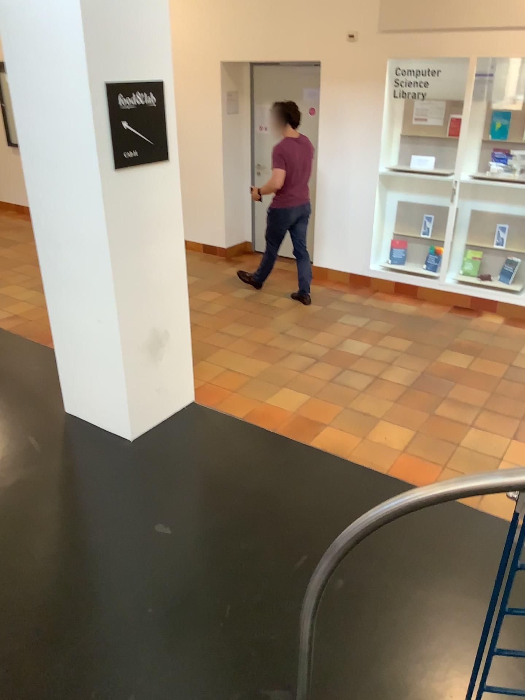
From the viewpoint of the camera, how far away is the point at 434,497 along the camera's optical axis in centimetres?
108

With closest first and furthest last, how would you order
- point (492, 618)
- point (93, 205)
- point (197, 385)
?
point (492, 618) < point (93, 205) < point (197, 385)

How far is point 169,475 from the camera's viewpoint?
3252 millimetres

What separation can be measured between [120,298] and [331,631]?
1.98 m

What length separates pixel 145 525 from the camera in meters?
2.89

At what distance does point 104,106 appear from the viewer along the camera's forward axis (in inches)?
111

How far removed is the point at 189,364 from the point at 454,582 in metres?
2.10

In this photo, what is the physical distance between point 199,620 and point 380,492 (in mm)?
1216

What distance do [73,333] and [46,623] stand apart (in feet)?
5.49

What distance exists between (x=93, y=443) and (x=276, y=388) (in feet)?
4.28

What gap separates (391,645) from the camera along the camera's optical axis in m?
2.28

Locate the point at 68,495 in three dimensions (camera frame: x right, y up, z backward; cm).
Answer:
(-102, -81, -309)

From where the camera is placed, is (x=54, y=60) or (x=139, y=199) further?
(x=139, y=199)

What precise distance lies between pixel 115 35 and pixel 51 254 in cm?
123

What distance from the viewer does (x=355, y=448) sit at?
11.4 ft

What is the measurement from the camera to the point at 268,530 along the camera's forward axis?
9.43 feet

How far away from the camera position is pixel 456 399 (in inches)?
156

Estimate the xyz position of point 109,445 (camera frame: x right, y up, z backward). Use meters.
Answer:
(-0.92, -0.62, -3.51)

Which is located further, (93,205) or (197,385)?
(197,385)

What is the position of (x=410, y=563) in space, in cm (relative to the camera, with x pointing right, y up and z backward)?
(68, -101, -265)

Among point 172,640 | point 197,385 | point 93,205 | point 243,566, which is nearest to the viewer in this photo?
point 172,640

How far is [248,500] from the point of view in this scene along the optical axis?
307 centimetres

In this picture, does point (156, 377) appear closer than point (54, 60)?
No
